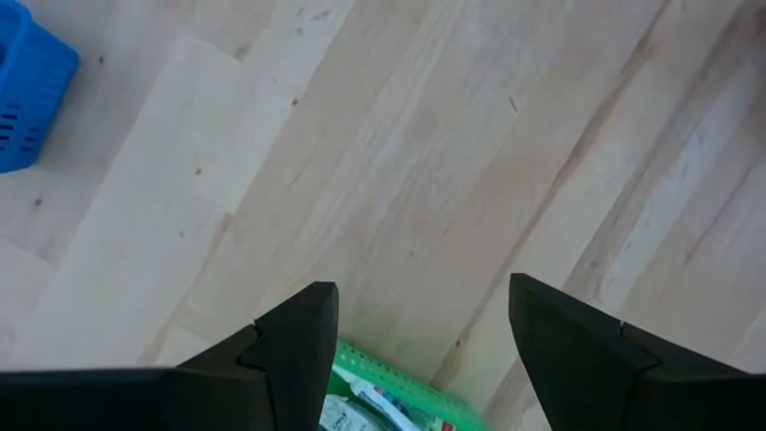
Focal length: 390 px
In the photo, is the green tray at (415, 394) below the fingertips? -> Yes.
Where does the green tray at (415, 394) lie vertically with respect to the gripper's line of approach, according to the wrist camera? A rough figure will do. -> Shift 5 inches down to line up.
